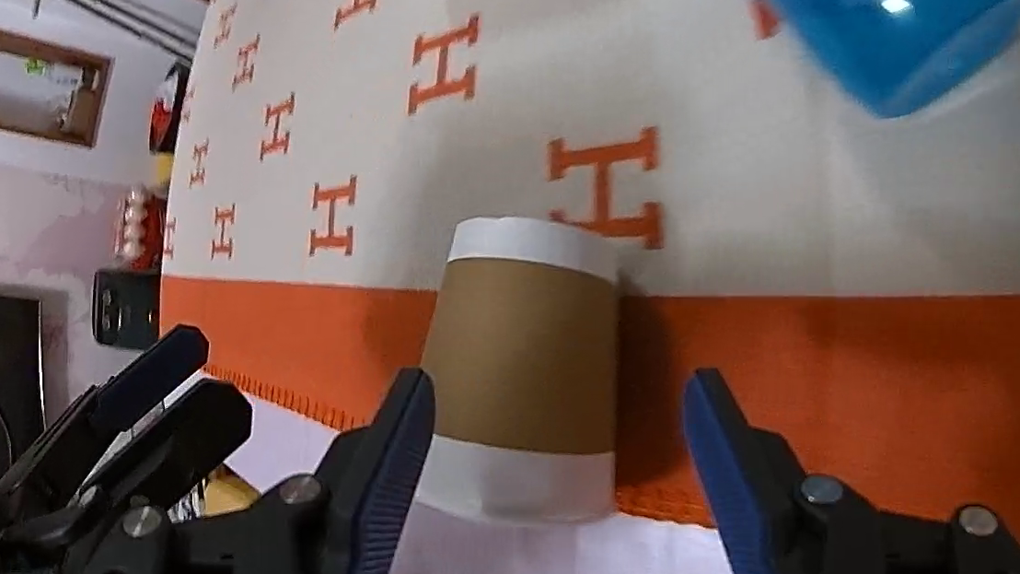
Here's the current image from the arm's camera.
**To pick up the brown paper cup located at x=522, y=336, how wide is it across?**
5.7 centimeters.

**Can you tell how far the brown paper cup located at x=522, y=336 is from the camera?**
15.3 centimeters.

